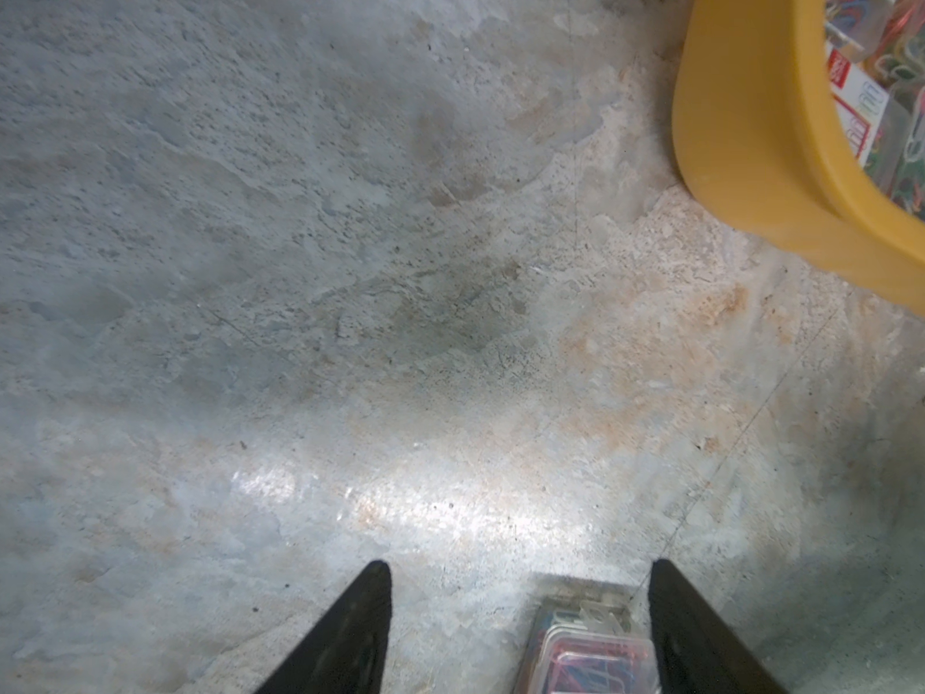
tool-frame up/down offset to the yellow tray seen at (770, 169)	up 8.2 centimetres
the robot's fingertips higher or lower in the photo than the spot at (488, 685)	higher
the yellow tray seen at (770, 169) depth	10.5 centimetres
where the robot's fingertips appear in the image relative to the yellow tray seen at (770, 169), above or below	below
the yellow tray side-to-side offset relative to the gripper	right 6.8 centimetres
